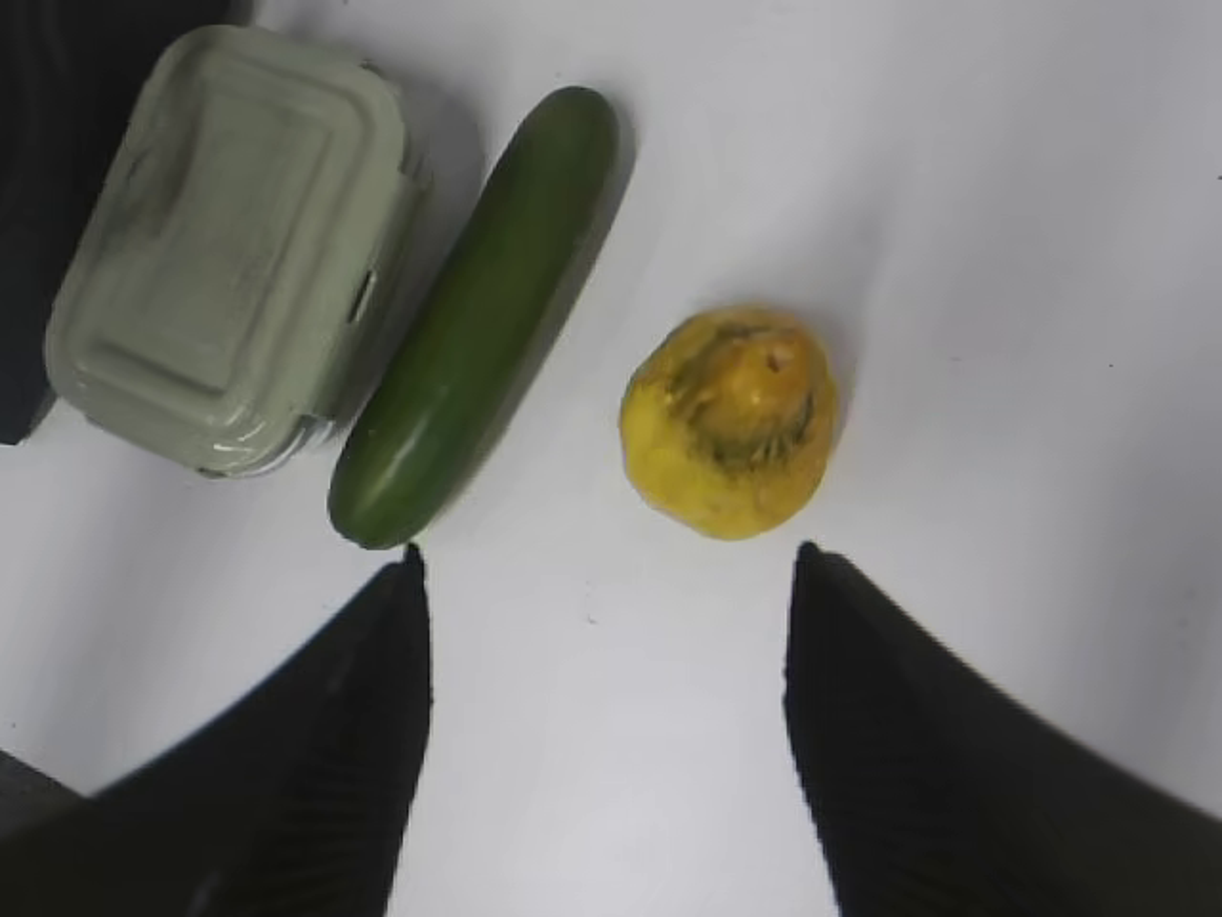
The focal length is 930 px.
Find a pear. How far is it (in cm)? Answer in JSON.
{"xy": [730, 421], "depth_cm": 26.1}
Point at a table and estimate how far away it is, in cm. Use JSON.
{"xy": [1070, 228], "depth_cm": 31.9}
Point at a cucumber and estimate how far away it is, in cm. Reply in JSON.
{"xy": [476, 316], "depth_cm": 31.5}
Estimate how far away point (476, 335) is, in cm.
31.4
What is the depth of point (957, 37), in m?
0.335
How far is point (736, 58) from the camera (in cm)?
35.1
